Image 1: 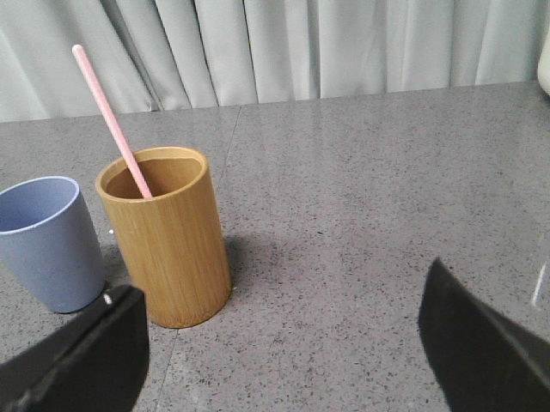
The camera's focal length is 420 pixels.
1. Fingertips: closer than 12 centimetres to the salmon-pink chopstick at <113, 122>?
no
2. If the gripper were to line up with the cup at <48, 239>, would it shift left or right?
left
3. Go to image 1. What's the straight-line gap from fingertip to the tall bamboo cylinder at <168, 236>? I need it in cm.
about 20.0 centimetres
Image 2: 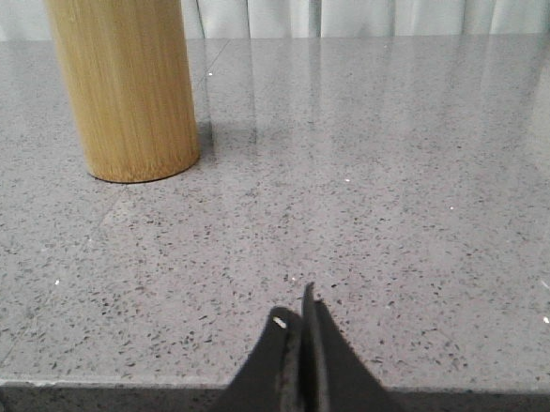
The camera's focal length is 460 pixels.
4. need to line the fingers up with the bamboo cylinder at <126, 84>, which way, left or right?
left
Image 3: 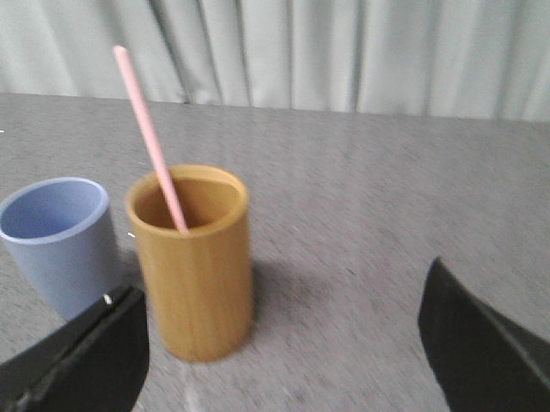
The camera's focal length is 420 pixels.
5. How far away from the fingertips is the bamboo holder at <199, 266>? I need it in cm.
about 16.6 centimetres
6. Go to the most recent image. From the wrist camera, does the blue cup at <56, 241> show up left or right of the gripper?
left
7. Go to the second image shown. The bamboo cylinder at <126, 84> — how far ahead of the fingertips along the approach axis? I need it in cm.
about 19.0 centimetres
